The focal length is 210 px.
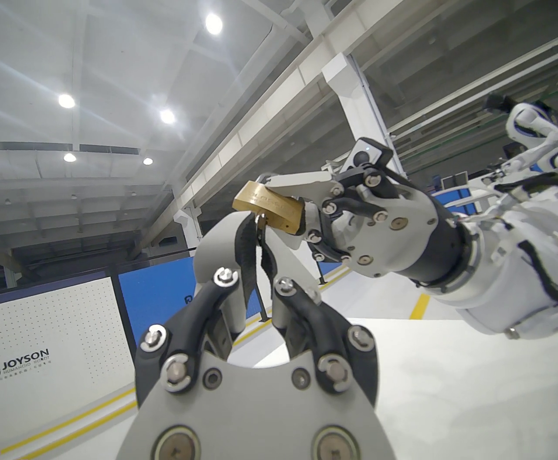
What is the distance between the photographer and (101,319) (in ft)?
5.36

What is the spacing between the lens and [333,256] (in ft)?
0.54

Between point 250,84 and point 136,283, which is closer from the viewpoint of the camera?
point 136,283

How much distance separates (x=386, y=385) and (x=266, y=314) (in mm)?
2441

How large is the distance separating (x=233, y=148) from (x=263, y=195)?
9661 millimetres

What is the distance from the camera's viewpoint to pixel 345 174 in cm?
14.6

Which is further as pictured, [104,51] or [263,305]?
[104,51]

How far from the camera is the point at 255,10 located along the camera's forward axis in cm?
556.7

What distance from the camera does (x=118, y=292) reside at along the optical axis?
175.9cm

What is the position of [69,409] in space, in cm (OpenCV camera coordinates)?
(-142.0, 129.7, 134.6)

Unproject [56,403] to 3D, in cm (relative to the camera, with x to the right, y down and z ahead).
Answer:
(-149.3, 123.1, 130.4)

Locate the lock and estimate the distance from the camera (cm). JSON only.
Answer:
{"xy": [270, 209], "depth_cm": 14.7}

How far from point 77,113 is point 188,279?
809.3 cm

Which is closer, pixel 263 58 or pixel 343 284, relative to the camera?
pixel 343 284

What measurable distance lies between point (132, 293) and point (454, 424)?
7.059 feet

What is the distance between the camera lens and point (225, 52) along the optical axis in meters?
6.50

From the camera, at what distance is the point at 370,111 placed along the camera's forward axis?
5732 mm

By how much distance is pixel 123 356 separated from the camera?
5.444 ft
